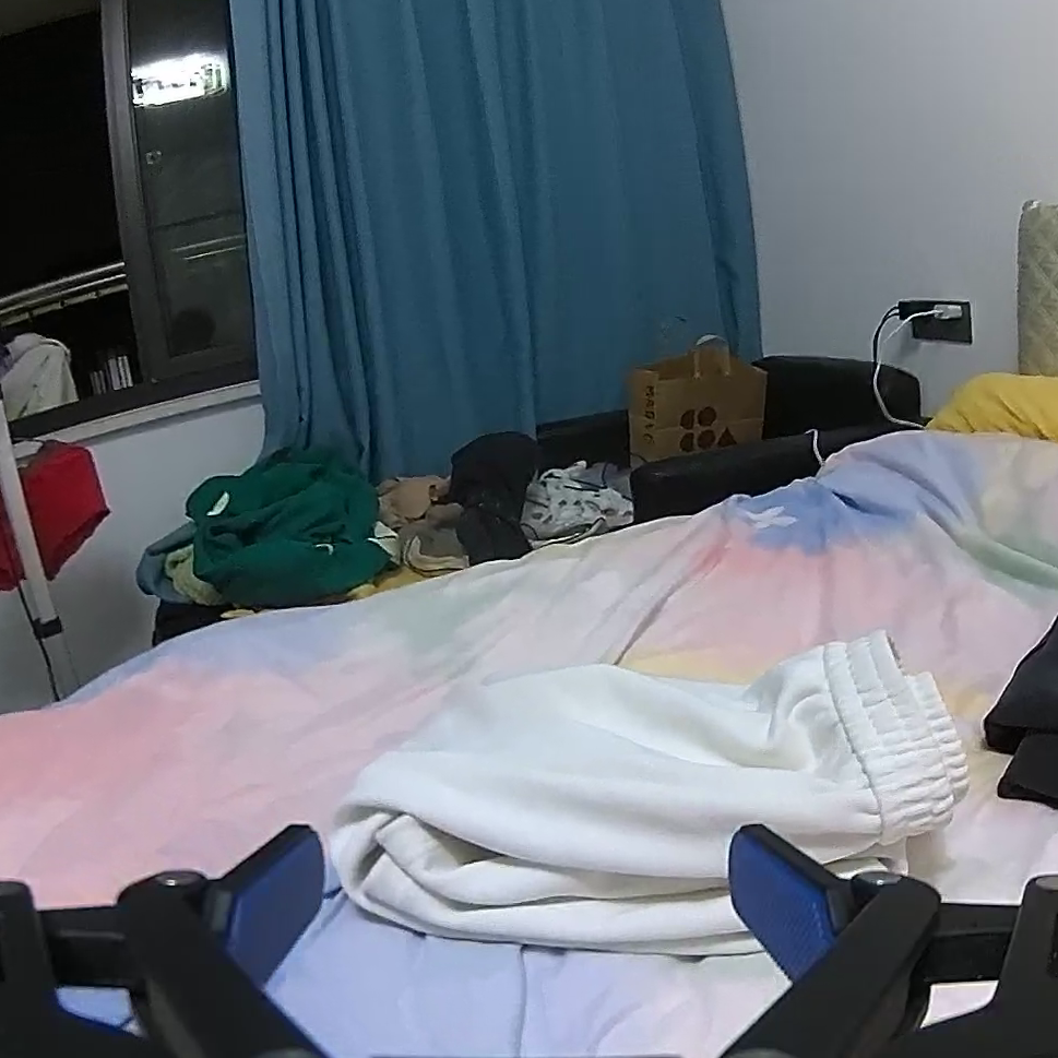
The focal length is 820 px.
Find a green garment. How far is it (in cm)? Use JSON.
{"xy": [285, 532], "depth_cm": 141.6}
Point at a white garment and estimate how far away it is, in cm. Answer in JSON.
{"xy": [570, 808], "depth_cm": 41.2}
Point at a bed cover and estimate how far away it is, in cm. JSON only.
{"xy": [230, 734], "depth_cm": 64.7}
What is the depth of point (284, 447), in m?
1.677
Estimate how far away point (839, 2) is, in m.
1.286
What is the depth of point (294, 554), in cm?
135.8
